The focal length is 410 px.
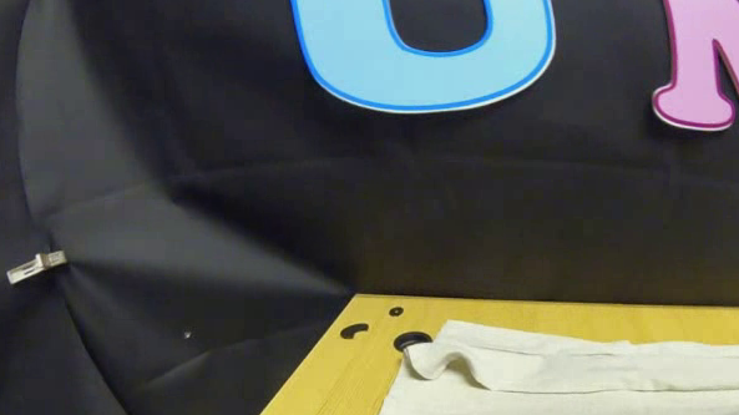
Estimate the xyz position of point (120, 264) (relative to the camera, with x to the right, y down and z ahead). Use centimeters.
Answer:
(-40.1, 8.0, 54.8)

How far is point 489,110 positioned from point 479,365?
0.340 metres

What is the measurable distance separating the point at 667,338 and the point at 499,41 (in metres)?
0.494

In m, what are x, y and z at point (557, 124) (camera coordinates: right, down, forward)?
(0.211, -0.120, 0.419)

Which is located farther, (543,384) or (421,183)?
(421,183)

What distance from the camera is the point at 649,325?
463 mm

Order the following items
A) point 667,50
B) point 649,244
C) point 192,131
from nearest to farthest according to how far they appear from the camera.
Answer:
point 667,50 < point 649,244 < point 192,131

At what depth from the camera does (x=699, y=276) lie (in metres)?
0.444

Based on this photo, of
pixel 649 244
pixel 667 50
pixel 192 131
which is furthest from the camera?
pixel 192 131

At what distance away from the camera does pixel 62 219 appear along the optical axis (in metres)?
0.506

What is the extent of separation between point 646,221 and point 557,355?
0.238 metres

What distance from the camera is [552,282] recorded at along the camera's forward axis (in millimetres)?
542

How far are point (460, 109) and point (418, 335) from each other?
1.144 ft

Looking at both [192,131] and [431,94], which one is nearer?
[431,94]

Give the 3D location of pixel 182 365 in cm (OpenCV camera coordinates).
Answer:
(-33.3, 29.3, 58.8)

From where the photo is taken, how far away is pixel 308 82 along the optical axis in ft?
1.577

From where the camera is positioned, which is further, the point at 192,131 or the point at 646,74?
the point at 192,131

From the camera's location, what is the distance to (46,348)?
0.445m

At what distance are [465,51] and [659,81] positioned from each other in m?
0.228

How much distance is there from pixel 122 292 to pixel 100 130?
12.03 inches

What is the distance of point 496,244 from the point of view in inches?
20.97

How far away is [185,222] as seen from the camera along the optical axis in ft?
1.956

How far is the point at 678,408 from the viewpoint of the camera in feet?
0.941
